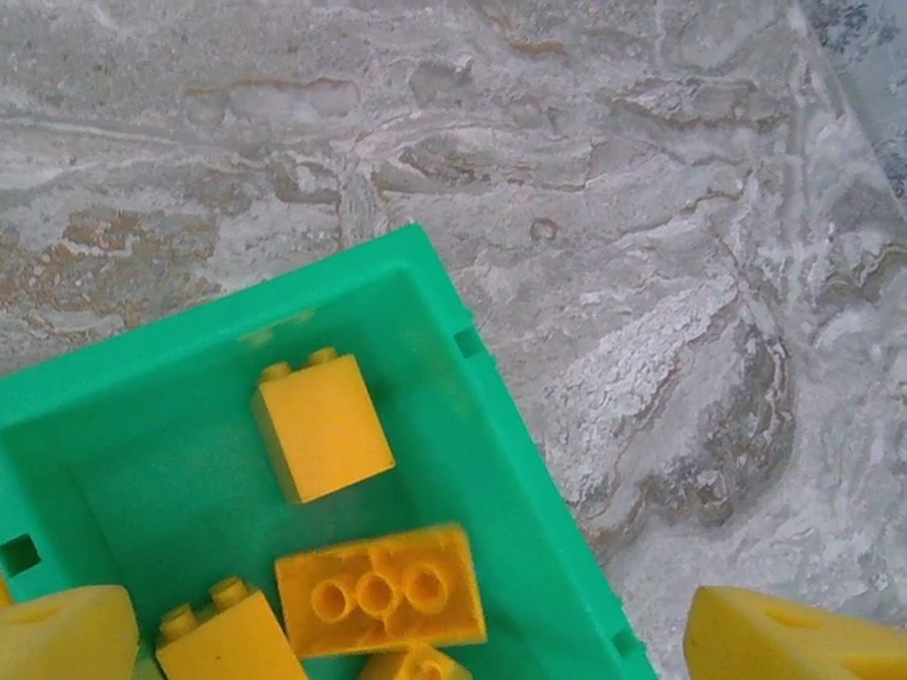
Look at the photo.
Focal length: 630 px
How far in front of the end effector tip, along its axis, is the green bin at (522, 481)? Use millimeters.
It's 69 millimeters.
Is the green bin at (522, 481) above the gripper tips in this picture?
Yes.
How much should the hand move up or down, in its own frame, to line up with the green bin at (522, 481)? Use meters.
Go 0.021 meters down.
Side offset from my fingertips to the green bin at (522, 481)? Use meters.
Should be 0.029 meters to the right.
